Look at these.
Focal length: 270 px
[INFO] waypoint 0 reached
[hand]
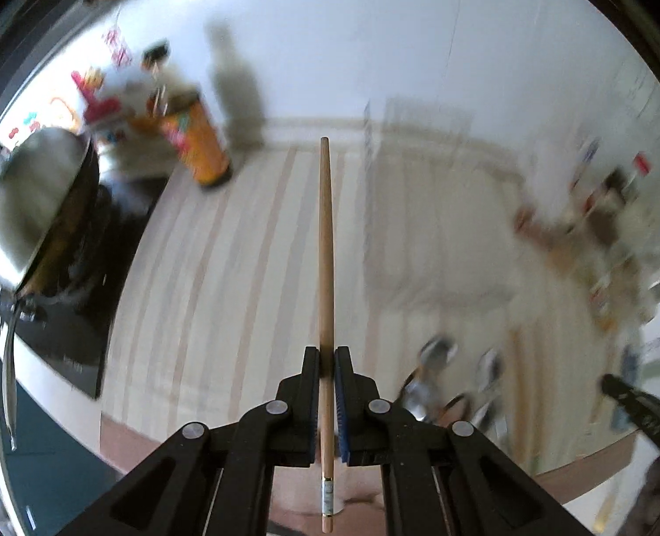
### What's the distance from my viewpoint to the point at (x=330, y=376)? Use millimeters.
113 mm

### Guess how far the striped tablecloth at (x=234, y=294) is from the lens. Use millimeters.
289 mm

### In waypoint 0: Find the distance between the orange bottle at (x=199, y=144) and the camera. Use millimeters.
286 mm

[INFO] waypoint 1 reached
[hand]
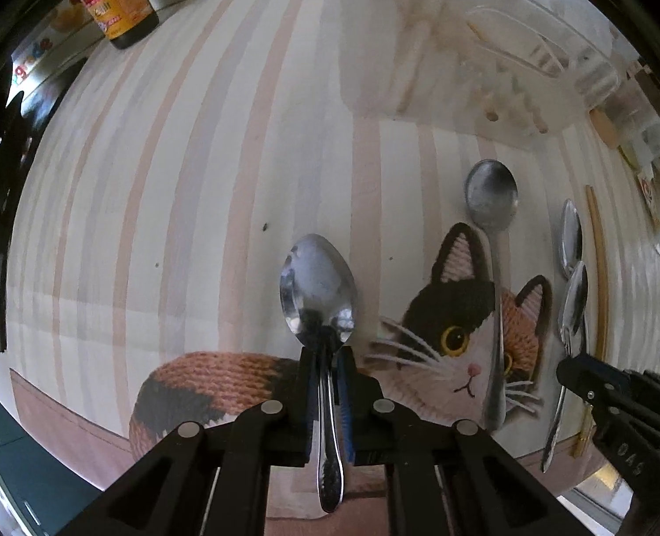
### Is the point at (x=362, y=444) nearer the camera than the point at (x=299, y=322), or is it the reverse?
The point at (x=362, y=444)

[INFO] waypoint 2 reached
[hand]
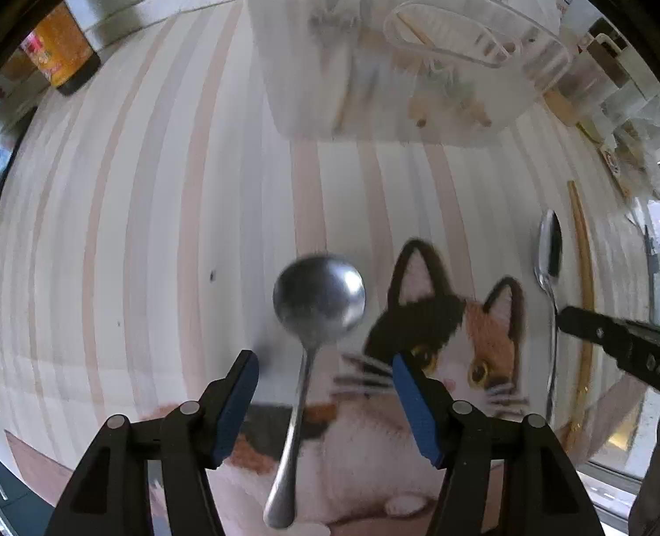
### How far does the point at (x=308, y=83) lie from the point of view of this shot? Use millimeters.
103 mm

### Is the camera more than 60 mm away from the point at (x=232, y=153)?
Yes

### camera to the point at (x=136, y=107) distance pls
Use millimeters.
98 mm

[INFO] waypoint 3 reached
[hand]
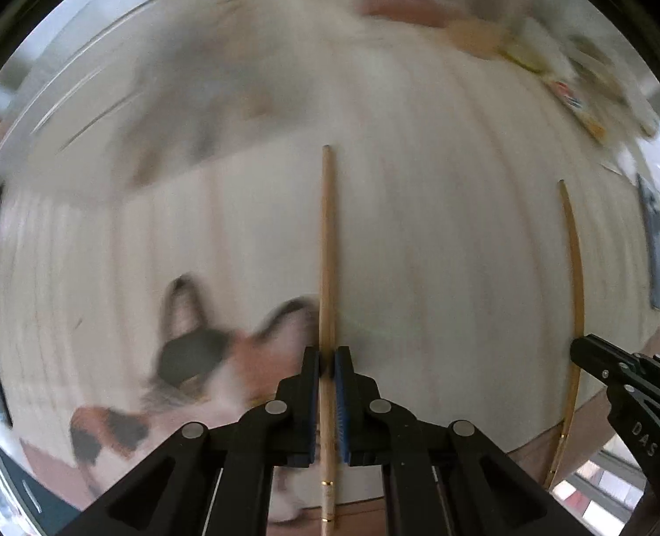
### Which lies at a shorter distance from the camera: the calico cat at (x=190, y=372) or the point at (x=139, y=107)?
The calico cat at (x=190, y=372)

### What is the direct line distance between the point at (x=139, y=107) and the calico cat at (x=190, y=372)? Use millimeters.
210 mm

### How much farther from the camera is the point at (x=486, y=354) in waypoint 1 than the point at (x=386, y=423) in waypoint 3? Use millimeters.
54 mm

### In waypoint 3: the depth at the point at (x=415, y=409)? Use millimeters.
119 mm

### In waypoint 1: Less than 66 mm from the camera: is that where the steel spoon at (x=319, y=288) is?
No

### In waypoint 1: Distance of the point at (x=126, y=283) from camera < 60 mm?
No

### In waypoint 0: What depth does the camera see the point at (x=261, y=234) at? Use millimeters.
320 mm

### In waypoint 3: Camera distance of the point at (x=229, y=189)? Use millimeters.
137 mm

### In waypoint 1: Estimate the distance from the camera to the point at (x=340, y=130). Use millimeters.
128 mm

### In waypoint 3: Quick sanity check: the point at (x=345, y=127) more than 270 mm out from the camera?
No

